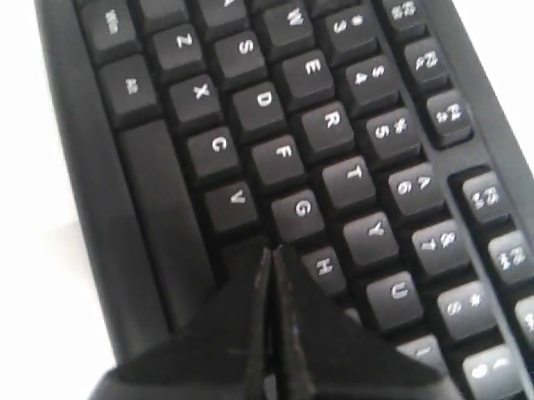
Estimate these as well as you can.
Measure the sideways offset of the keyboard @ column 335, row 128 from the jaws.
Answer:
Just about 21 mm right.
How far does the hand need to go straight ahead to be even with the keyboard?
Answer:
It's 31 mm.
vertical distance from gripper axis to the keyboard (end-effector frame)?
Answer:
43 mm up.
